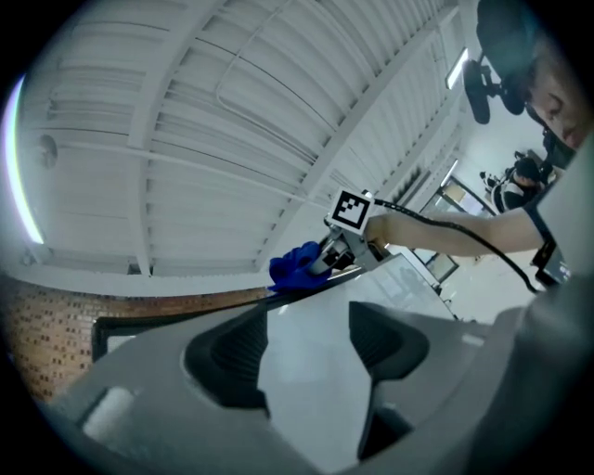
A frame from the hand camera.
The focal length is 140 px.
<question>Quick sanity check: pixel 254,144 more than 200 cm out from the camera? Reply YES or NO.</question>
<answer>NO.</answer>
